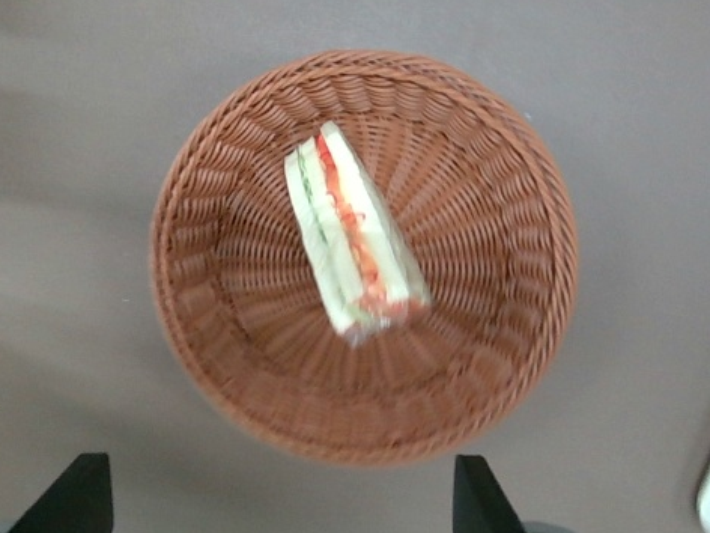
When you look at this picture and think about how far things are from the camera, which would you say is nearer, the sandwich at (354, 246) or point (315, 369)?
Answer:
The sandwich at (354, 246).
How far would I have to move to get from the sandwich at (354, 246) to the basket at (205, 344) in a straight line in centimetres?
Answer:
16.0 centimetres.
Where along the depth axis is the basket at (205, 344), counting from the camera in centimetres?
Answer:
43.6 centimetres.
